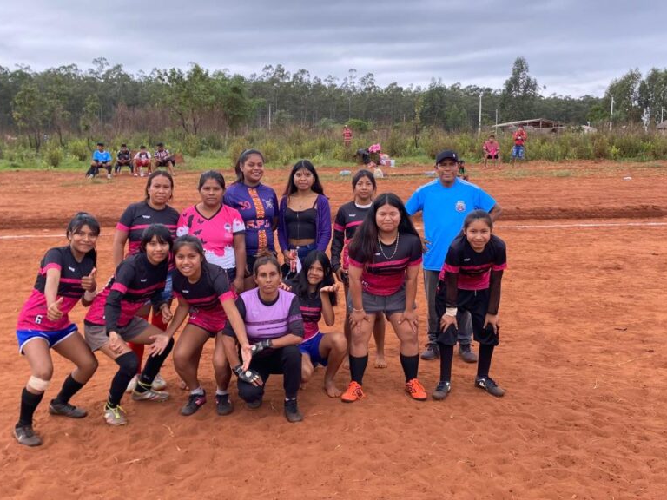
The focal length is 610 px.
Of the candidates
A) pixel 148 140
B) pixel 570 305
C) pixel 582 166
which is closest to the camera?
pixel 570 305

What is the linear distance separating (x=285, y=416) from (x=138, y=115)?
39.6m

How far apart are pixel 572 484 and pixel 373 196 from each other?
2.67m

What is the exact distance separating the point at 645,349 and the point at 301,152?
2124 centimetres

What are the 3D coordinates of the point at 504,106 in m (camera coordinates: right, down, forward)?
(17.09, -14.41, 61.51)

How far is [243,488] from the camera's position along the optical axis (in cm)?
360

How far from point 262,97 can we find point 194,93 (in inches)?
1258

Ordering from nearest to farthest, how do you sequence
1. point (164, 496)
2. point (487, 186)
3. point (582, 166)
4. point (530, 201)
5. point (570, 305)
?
point (164, 496)
point (570, 305)
point (530, 201)
point (487, 186)
point (582, 166)

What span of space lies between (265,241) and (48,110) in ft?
95.3

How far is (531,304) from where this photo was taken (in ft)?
24.6

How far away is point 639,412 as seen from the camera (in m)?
4.53

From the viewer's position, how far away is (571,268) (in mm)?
9080

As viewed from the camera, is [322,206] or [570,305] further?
[570,305]

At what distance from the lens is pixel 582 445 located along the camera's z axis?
4057 mm

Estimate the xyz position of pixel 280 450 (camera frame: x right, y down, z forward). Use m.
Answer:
(-0.34, 1.31, 3.98)

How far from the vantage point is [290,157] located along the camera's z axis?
24.5 metres

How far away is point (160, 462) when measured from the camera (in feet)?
12.7

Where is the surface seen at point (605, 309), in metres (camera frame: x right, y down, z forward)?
(3.19, 0.70, 7.21)

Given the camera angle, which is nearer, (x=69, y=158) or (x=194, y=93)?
(x=69, y=158)

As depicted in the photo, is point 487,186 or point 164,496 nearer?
point 164,496

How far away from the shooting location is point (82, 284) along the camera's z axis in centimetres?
413

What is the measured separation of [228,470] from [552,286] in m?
5.78

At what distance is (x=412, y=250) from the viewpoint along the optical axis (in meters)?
4.54
